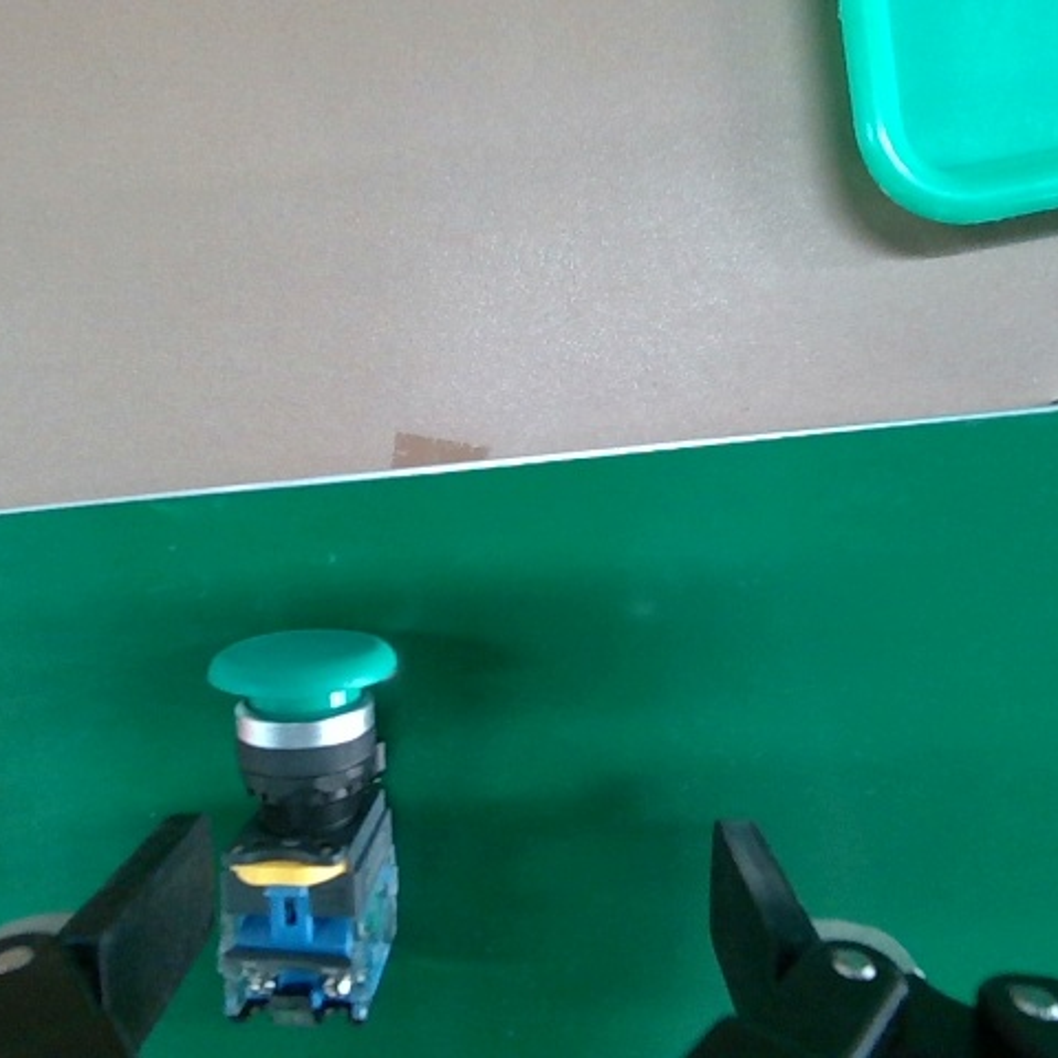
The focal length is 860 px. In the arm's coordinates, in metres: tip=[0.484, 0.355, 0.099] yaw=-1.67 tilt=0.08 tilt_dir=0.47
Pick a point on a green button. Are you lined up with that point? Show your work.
Green button: at (307, 673)
Going straight down, the gripper lands at: (483, 786)
Offset right in the picture ≈ -0.032 m
Offset up in the picture ≈ 0.032 m
Picture right, in the arm's axes = (cos(yaw), sin(yaw)) = (cos(-1.67), sin(-1.67)) = (-0.099, -0.995)
Picture up, in the arm's axes = (-sin(yaw), cos(yaw)) = (0.995, -0.099)
Move = offset right × picture right + offset up × picture up = -0.032 × (-0.099, -0.995) + 0.032 × (0.995, -0.099) = (0.035, 0.029) m
New position = tip + move = (0.484, 0.355) + (0.035, 0.029) = (0.519, 0.384) m
Distance to move = √(0.035² + 0.029²) = 0.045 m
Lined up (within 0.02 m)? 0.045 ≥ 0.02, so no
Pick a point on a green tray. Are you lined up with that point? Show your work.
Green tray: at (997, 109)
Going straight down, the gripper lands at: (483, 786)
Offset right in the picture ≈ 0.148 m
Offset up in the picture ≈ 0.179 m
Picture right, in the arm's axes = (cos(yaw), sin(yaw)) = (cos(-1.67), sin(-1.67)) = (-0.099, -0.995)
Picture up, in the arm's axes = (-sin(yaw), cos(yaw)) = (0.995, -0.099)
Move = offset right × picture right + offset up × picture up = 0.148 × (-0.099, -0.995) + 0.179 × (0.995, -0.099) = (0.163, -0.165) m
New position = tip + move = (0.484, 0.355) + (0.163, -0.165) = (0.647, 0.190) m
Distance to move = √(0.163² + (-0.165)²) = 0.232 m
Lined up (within 0.02 m)? 0.232 ≥ 0.02, so no
